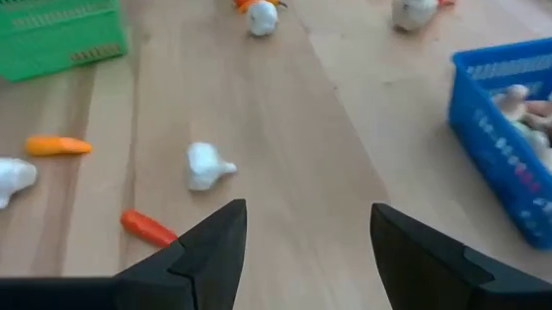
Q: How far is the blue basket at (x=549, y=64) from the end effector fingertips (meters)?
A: about 0.270 meters
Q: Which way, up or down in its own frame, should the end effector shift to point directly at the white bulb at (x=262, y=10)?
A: up
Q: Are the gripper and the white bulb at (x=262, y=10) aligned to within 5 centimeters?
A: no
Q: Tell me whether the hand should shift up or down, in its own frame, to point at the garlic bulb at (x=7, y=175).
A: down
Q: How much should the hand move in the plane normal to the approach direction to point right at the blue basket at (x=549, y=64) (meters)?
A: right 0.205 meters and up 0.037 meters
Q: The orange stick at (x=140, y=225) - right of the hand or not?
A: no
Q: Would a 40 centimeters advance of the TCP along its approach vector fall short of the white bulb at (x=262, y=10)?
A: no
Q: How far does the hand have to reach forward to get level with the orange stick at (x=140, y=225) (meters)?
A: about 0.095 meters
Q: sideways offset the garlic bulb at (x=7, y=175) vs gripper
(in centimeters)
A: left 21.8 centimeters
